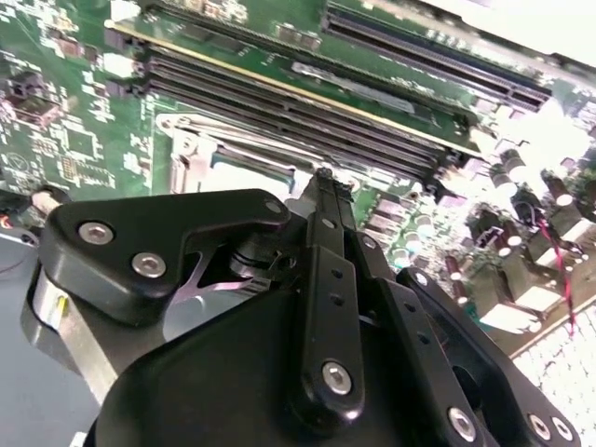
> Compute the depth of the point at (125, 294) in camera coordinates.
About 6.6 cm.
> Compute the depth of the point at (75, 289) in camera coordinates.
About 6.9 cm.
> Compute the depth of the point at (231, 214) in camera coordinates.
About 9.9 cm.
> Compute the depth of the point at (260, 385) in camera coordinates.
About 6.4 cm.
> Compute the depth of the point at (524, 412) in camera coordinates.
About 7.8 cm.
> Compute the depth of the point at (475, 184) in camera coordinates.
About 17.5 cm.
